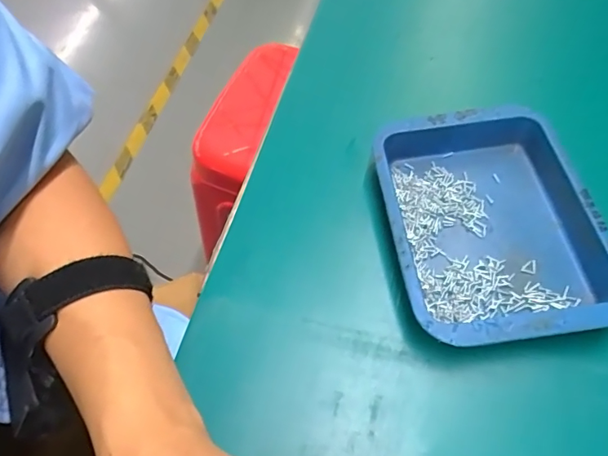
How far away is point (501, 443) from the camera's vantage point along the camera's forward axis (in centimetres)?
24.9

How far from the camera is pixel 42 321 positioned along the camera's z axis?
0.247 meters

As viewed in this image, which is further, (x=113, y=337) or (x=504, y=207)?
(x=504, y=207)

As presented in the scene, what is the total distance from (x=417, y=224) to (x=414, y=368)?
8.8 centimetres

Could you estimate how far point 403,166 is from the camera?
33.8 centimetres

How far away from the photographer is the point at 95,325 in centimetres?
24.2

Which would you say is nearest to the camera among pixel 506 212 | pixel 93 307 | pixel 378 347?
pixel 93 307

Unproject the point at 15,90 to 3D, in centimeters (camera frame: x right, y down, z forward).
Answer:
(-13.9, -6.6, 24.1)

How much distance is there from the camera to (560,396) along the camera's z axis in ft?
0.846

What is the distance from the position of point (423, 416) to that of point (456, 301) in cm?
6.7

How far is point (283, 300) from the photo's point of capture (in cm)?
29.7

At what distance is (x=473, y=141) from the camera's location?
0.338m

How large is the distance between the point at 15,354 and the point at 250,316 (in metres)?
0.135

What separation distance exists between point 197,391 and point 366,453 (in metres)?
0.094

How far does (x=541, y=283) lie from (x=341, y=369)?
12.7 cm

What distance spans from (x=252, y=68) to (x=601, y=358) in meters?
0.651

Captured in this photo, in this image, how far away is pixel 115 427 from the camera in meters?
0.216

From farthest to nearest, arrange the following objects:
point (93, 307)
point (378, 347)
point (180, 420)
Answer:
1. point (378, 347)
2. point (93, 307)
3. point (180, 420)

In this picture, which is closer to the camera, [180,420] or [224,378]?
[180,420]

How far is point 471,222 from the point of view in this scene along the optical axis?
31.0 cm

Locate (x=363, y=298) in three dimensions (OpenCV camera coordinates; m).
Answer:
(0.036, 0.042, 0.295)

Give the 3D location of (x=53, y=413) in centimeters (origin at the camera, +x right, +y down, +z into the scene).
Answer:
(-13.6, 10.1, 27.0)
